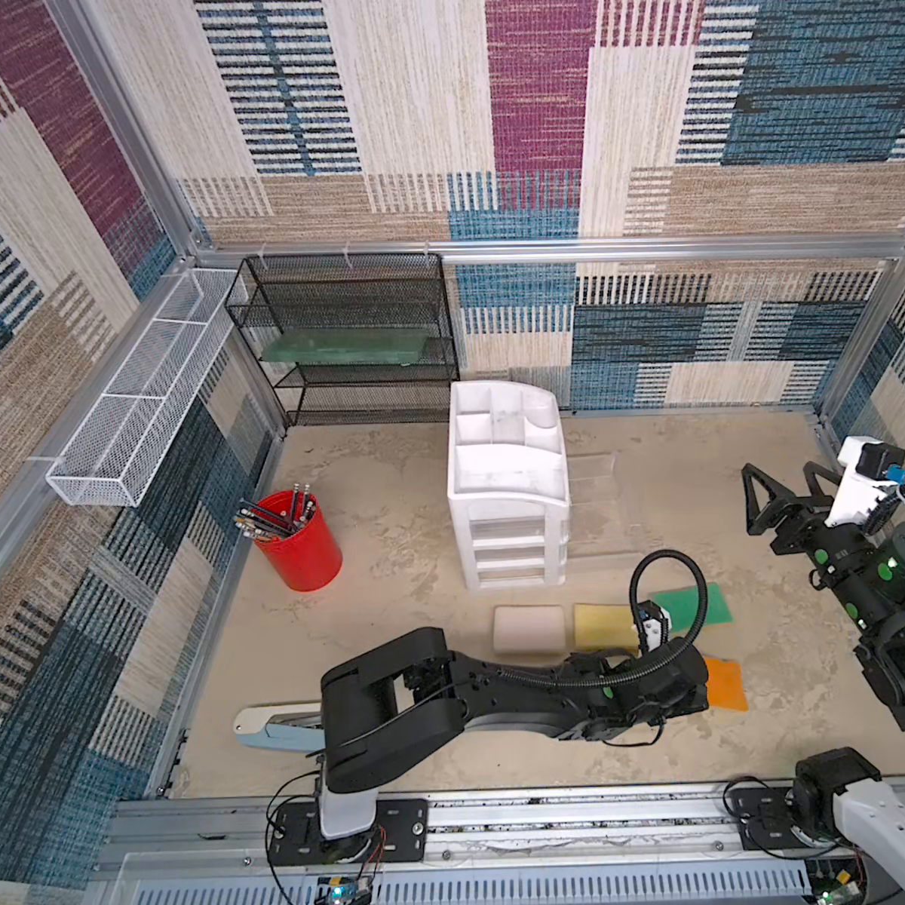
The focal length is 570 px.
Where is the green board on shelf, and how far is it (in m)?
(406, 349), 0.951 m
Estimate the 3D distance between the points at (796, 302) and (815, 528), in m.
0.652
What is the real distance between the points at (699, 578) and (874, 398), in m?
0.710
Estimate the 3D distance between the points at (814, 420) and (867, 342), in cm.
19.7
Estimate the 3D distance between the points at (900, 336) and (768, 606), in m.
0.542
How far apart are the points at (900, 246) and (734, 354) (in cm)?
32.7
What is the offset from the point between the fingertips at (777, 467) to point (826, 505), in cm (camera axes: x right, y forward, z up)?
1.0, -9.3, -3.9
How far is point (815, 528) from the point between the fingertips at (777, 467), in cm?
10.3
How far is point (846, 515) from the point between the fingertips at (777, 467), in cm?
10.4
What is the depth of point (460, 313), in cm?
108.4
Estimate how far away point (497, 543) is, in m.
0.864
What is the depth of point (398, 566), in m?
1.006
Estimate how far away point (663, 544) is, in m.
1.031
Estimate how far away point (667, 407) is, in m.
1.275
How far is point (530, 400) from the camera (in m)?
0.947
